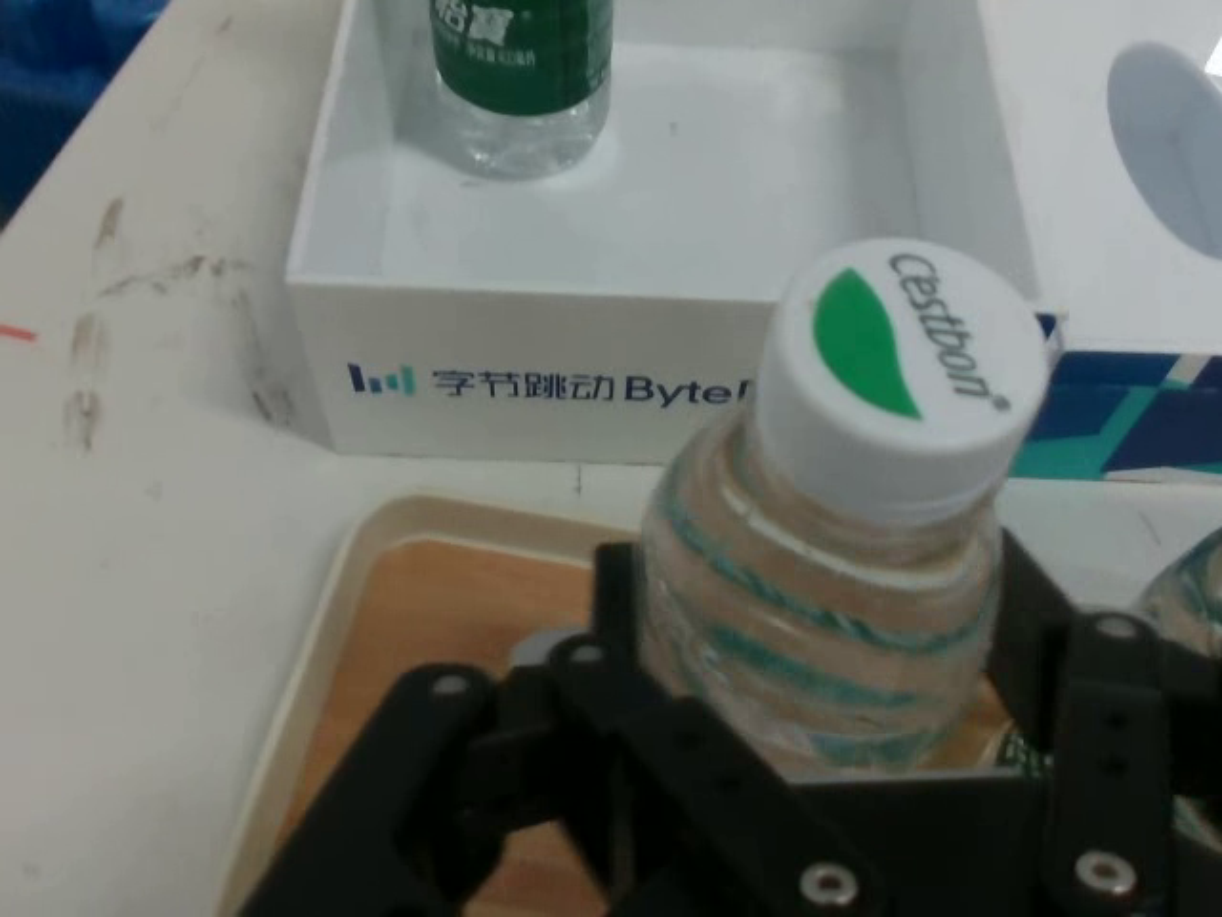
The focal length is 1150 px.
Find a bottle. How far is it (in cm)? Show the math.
Pixel: (524, 65)
Edges: (438, 88), (610, 88)
Span in pixels = 610 - 438 = 172 px
Real span ≈ 5.8 cm
Depth = focal length · real span / span in pixels = 1150 · 5.8 / 172 = 38.8 cm
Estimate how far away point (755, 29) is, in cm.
44.8
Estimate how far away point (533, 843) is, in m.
0.289
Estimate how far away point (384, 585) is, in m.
0.325
